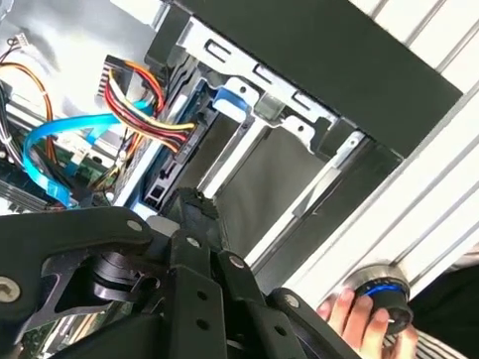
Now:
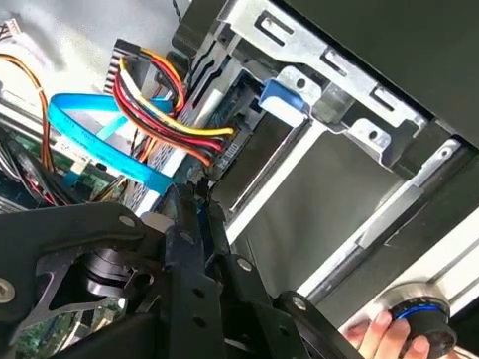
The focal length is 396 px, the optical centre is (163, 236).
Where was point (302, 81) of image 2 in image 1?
[244, 88]
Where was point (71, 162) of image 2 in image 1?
[71, 154]
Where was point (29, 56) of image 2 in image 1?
[35, 64]
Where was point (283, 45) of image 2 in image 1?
[224, 62]
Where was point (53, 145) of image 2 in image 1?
[55, 141]
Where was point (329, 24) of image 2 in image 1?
[255, 48]
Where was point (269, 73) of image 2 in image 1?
[222, 82]
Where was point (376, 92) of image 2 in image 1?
[296, 96]
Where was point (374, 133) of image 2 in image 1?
[301, 127]
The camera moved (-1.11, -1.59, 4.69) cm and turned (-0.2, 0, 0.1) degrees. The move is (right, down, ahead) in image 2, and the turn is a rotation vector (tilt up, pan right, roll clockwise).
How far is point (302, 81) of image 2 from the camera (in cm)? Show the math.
Same point in image 1: (244, 88)
Lens distortion: small
Without the rotation = (244, 88) rotated by (0.2, 0, -0.1) degrees = (244, 86)
Shift in x = 244 - 302 = -58 px
Pixels from centre = 244 - 163 = 81 px
Depth = (focal length * move right - pixels from centre * move ahead) / shift = (396 * (-1.11) - 81 * 4.69) / (-58) = (-439.56 - 379.89) / (-58) = -819.45 / (-58) = 14.1 cm
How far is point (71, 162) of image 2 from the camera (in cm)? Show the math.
Same point in image 1: (71, 154)
Lens distortion: small
Without the rotation = (71, 154) rotated by (0.2, 0, -0.1) degrees = (71, 153)
Shift in y = 153 - 162 = -9 px, too small to triangulate
Depth: about 26.4 cm
